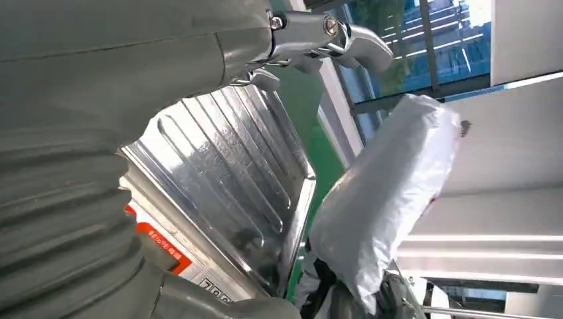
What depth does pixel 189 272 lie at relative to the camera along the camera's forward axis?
9.91 inches

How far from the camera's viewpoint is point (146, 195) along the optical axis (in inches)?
8.47

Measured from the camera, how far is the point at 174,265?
239mm

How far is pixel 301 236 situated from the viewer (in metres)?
0.40

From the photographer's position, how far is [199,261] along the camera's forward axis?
25.9cm

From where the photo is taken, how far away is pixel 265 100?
1.291 feet

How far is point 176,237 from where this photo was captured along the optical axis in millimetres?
238
